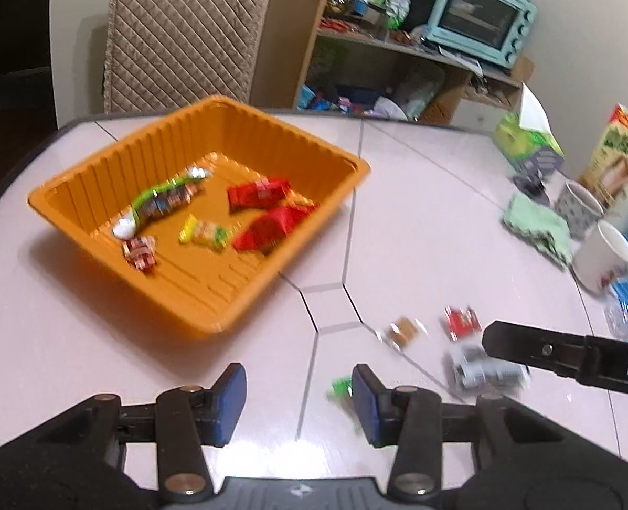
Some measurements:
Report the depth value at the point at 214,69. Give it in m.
1.035 m

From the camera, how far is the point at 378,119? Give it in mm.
681 mm

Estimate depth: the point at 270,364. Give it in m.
0.300 m

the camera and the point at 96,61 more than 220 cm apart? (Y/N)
N

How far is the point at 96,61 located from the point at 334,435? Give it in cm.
136.1 cm

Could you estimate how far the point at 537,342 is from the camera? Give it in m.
0.160 m

